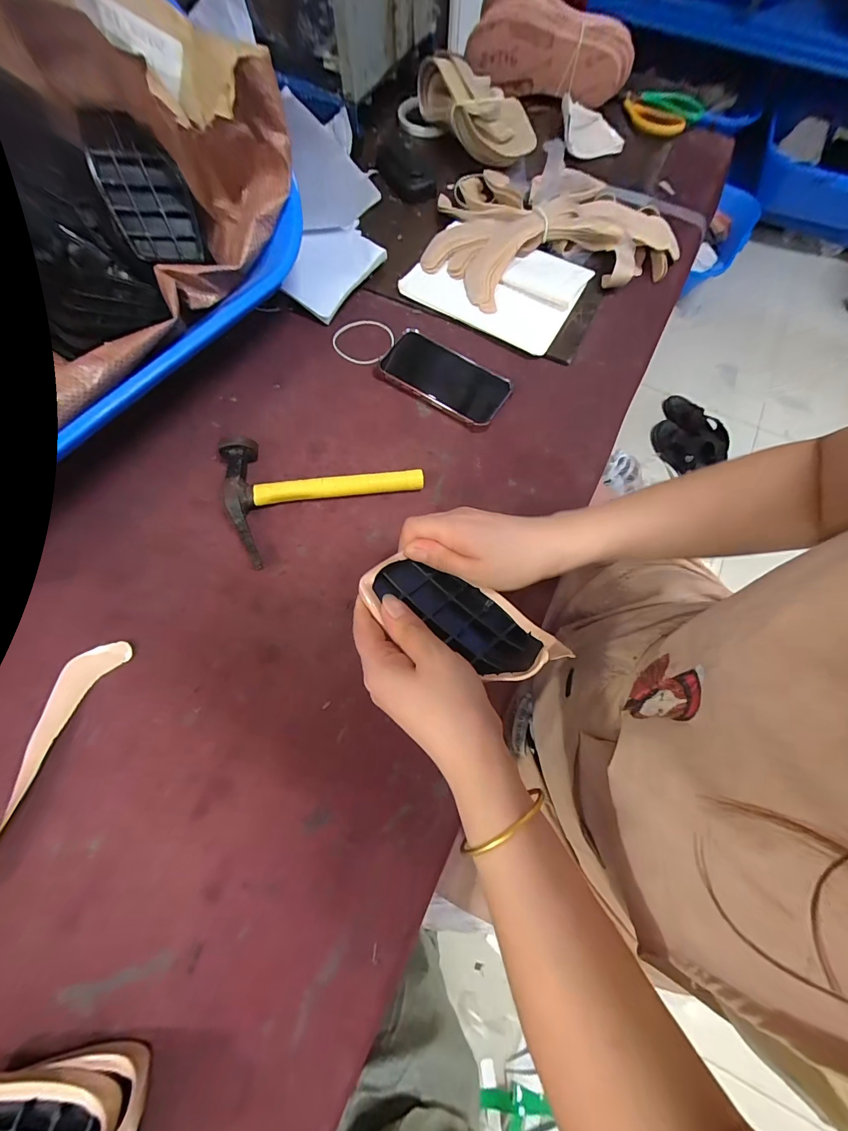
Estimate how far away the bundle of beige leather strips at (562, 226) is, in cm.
52.4
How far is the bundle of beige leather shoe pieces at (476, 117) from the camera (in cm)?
56.4
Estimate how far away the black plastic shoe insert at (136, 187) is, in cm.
41.8
